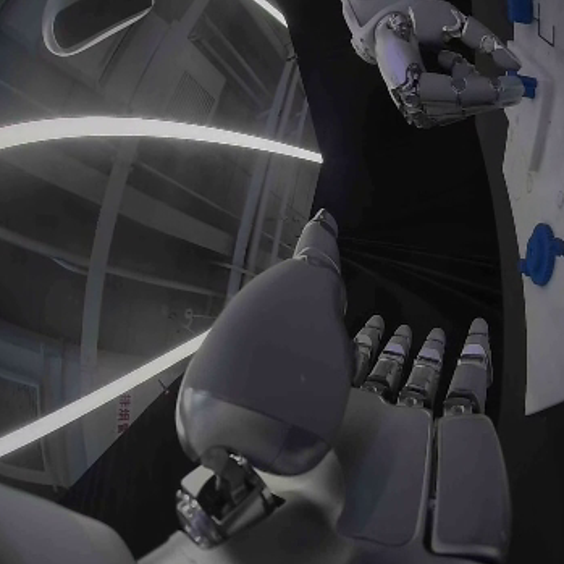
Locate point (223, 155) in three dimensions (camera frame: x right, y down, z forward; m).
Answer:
(-0.697, -1.133, 2.324)

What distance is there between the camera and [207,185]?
2.28m

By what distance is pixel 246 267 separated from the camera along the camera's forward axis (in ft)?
8.12

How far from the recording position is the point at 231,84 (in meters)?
2.36

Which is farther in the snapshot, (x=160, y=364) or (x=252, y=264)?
(x=252, y=264)

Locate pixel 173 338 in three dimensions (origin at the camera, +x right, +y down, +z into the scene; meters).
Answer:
(-1.298, 0.550, 2.471)

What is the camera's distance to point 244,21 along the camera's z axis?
7.187ft

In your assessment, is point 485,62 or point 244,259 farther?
point 244,259

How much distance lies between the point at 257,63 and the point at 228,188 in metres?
1.53

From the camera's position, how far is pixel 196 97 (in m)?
2.18

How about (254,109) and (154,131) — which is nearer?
(154,131)

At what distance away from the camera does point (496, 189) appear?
11.75 inches

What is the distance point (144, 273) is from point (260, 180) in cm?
151.1

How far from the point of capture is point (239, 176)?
2.48 metres

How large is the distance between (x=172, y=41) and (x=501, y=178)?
10.422 feet

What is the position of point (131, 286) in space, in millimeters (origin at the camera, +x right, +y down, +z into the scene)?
(-1642, 74, 2127)

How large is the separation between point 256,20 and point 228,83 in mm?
981

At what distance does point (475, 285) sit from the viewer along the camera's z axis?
29.68 inches

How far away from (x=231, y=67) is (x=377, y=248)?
8.772 feet

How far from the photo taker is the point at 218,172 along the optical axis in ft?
7.63

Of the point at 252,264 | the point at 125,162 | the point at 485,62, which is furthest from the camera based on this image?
the point at 252,264

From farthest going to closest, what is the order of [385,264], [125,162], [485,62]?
[125,162], [385,264], [485,62]

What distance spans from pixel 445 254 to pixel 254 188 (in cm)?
202.0
